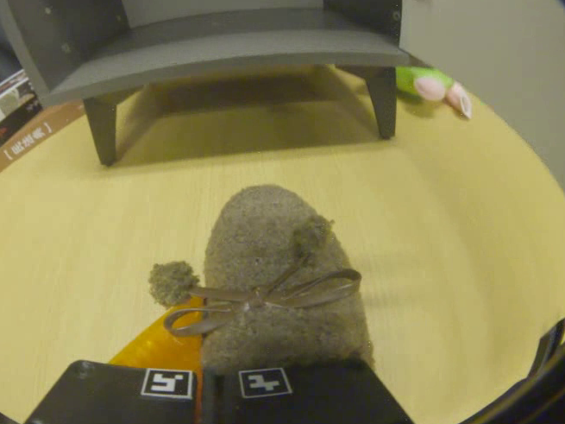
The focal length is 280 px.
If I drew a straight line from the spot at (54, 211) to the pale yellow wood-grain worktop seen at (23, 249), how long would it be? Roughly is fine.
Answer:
7 cm
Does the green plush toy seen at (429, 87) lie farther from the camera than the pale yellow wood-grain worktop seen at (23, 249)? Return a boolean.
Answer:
true
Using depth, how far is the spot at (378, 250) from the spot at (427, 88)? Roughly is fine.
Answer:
27 cm
